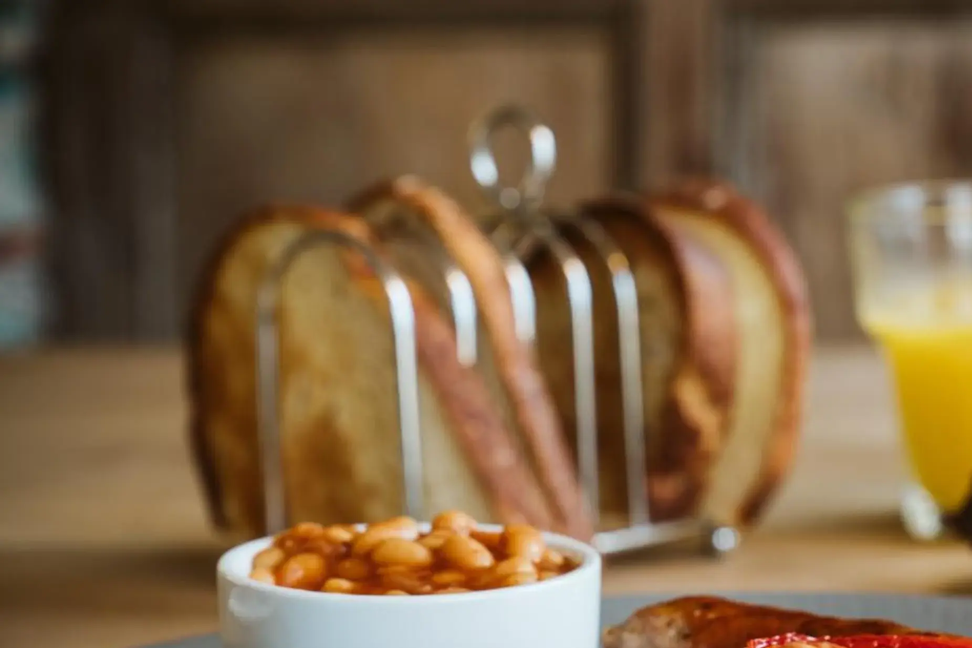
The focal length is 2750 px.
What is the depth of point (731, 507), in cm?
76.3
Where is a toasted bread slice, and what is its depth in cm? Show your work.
Pixel: (336, 389)
Opposite edges: (200, 282), (541, 519)
Apparent size = sqrt((541 - 200)**2 + (519 - 282)**2) = 415 px
Physical size ~ 10.7 cm
Depth = focal length * physical size / apparent size = 2750 * 10.7 / 415 = 70.9 cm
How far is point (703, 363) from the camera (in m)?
0.740
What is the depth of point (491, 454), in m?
0.672
